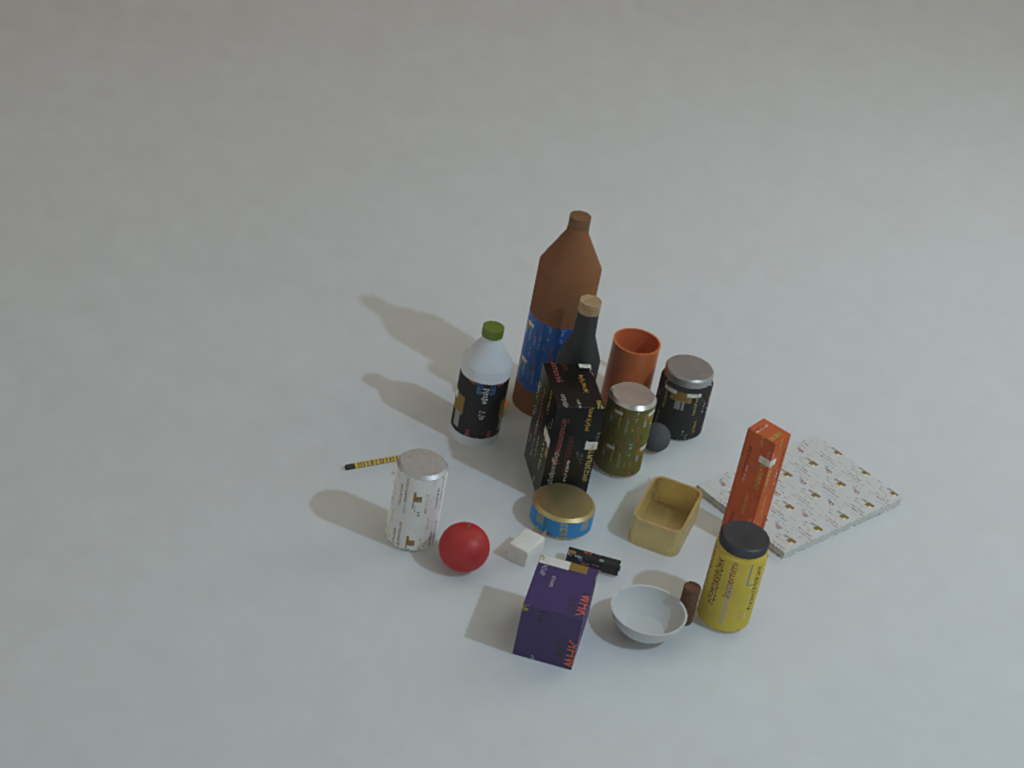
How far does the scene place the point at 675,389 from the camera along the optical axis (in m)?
3.00

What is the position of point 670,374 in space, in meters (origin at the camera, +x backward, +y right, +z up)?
(-3.003, 0.223, 0.013)

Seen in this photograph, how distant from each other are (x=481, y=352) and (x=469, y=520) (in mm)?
234

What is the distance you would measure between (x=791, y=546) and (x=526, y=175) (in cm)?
102.1

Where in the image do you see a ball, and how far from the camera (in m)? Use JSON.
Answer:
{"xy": [658, 438], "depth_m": 2.990}

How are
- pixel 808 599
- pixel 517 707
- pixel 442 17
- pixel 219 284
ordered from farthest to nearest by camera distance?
pixel 442 17
pixel 219 284
pixel 808 599
pixel 517 707

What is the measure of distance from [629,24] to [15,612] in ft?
6.96

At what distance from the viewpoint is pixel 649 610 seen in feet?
8.89

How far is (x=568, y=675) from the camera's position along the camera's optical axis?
8.519 ft

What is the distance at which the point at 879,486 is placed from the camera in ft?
9.90

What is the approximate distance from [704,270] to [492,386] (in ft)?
2.25

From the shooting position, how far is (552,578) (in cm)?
261.5

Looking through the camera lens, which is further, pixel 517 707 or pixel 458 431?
pixel 458 431

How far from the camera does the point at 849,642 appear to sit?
2.74 meters

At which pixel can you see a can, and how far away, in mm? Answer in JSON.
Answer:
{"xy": [625, 429], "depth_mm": 2902}

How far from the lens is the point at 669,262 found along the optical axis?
3.47m

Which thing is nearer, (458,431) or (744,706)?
(744,706)

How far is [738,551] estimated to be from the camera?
103.90 inches

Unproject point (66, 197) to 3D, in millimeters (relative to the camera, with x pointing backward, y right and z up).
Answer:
(-3331, -695, 291)
